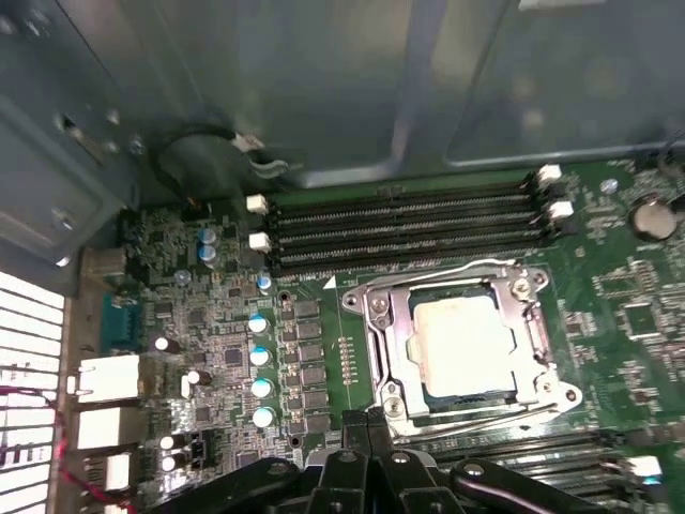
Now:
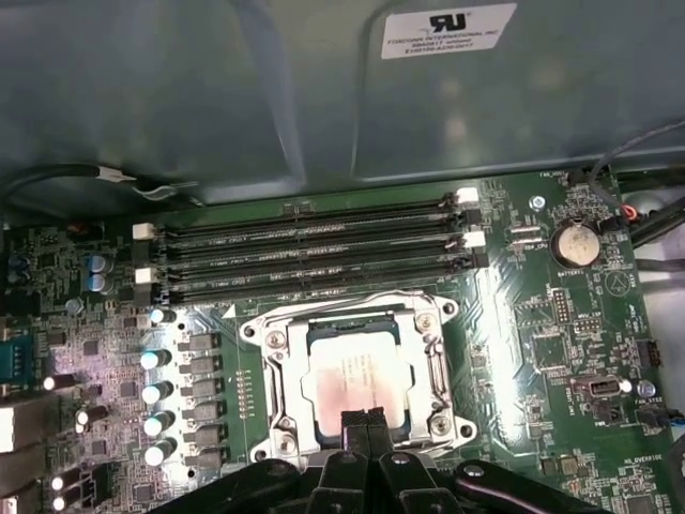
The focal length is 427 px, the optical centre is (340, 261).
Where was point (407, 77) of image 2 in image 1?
[531, 31]
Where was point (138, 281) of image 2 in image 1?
[253, 245]
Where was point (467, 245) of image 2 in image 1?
[555, 216]
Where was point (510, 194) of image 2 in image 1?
[582, 179]
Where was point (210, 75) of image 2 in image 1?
[376, 21]
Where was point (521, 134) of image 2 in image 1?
[602, 110]
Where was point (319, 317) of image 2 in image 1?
[419, 284]
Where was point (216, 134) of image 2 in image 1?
[350, 95]
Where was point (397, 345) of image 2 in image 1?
[496, 309]
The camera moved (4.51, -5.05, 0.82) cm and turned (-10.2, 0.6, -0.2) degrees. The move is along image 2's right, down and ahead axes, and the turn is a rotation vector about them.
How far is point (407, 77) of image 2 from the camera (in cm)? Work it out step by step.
Match in image 1: (531, 31)
Lens distortion: small
Without the rotation = (531, 31) rotated by (10.2, -0.6, 0.2) degrees = (550, -76)
Parallax in y = -76 − 77 = -153 px
Pixels from centre = -76 − 261 = -337 px
Depth = (focal length × move down − pixels from centre × move ahead) / parallax = (427 × (-5.05) − (-337) × 0.82) / (-153) = (-2156.35 − (-276.34)) / (-153) = -1880.01 / (-153) = 12.3 cm
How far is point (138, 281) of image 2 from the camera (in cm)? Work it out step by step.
Match in image 1: (253, 245)
Lens distortion: small
Without the rotation = (253, 245) rotated by (10.2, -0.6, 0.2) degrees = (246, 167)
Parallax in y = 167 − 281 = -114 px
Pixels from centre = 167 − 261 = -94 px
Depth = (focal length × move down − pixels from centre × move ahead) / parallax = (427 × (-5.05) − (-94) × 0.82) / (-114) = (-2156.35 − (-77.08)) / (-114) = -2079.27 / (-114) = 18.2 cm
